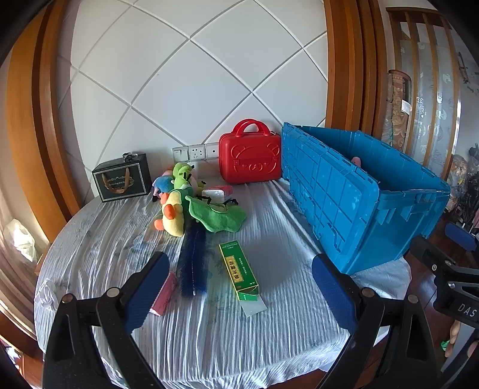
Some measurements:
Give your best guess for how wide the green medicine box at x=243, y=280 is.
5.3cm
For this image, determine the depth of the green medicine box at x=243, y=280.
Somewhere near 39.3cm.
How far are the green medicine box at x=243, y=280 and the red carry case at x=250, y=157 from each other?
I get 55.5cm.
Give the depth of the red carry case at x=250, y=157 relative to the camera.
The depth is 80.0cm.
